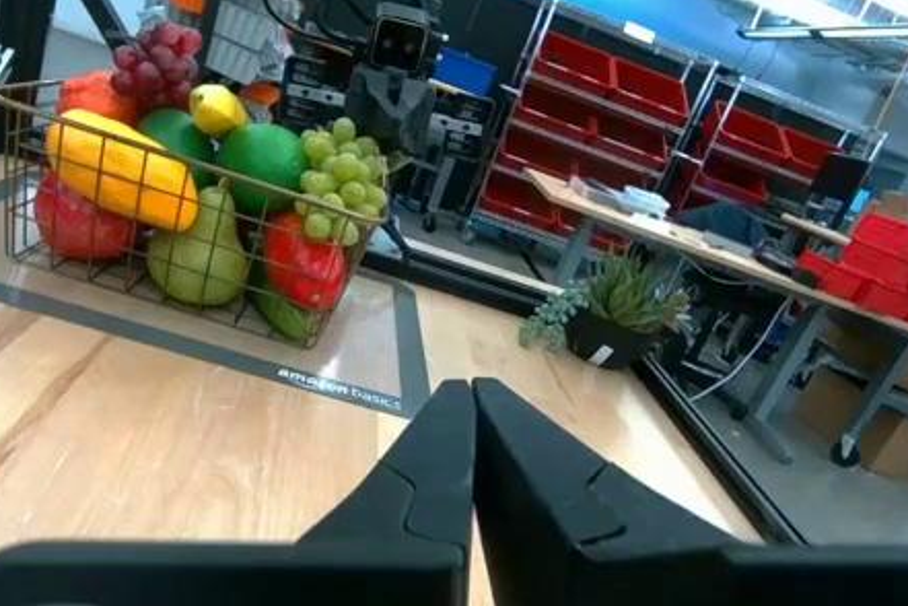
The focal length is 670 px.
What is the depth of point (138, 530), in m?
0.303
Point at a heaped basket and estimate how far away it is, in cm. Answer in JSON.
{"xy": [264, 285], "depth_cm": 53.1}
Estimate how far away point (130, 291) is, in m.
0.511
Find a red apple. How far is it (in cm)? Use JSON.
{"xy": [85, 233], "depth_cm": 48.8}
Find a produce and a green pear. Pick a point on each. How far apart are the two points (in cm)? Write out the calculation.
Produce: at (81, 151), depth ≈ 44.9 cm
Green pear: at (196, 256), depth ≈ 49.0 cm
Difference across the image ≈ 9.6 cm
Depth difference = 49.0 − 44.9 = 4.1 cm
Distance = √(difference across the image² + depth difference²) = √(9.6² + 4.1²) = 10.4 cm
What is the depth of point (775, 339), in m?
3.438
